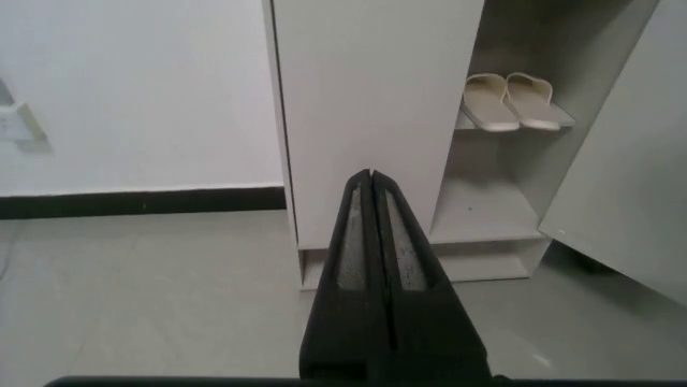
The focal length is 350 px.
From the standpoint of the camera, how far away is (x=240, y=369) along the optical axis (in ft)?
2.366

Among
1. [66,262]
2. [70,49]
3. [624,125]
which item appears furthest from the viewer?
[66,262]

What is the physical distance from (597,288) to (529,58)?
0.587 metres

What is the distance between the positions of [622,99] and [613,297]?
1.748 feet

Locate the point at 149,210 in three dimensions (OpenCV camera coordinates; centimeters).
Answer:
(-55.8, 3.3, 101.1)

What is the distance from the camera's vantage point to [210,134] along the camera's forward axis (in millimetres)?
890

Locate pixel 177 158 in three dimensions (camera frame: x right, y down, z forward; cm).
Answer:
(-43.7, -10.6, 92.6)

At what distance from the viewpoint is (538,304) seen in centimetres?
83.3

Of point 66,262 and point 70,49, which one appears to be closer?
point 70,49

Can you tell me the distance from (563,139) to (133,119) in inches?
38.07

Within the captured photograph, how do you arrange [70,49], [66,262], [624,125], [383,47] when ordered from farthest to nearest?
[66,262], [70,49], [624,125], [383,47]

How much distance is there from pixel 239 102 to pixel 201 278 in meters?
0.445

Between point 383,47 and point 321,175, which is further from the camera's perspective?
point 321,175

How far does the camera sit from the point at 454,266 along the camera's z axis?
871mm

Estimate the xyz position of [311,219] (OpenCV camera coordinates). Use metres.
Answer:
(-0.059, 0.041, 0.678)

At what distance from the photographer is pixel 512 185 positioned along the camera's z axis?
2.941ft

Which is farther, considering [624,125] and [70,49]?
[70,49]

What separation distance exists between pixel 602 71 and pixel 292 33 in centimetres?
53.3

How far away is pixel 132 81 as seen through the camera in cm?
78.9

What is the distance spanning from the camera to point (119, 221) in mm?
1008

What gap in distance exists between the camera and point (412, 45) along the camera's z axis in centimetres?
48.3

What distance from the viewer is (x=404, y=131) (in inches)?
22.54

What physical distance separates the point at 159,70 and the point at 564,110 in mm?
865
